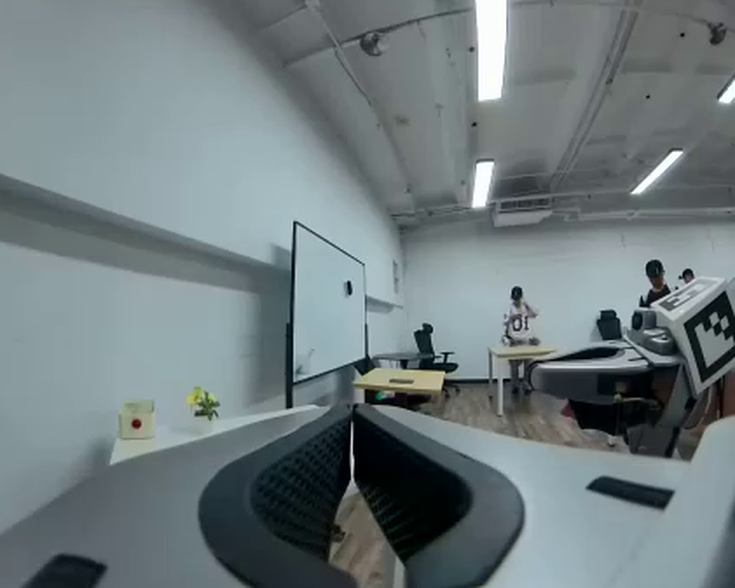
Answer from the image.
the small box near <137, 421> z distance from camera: 0.6 m
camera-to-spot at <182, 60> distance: 0.8 m
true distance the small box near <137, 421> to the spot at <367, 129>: 3.4 m
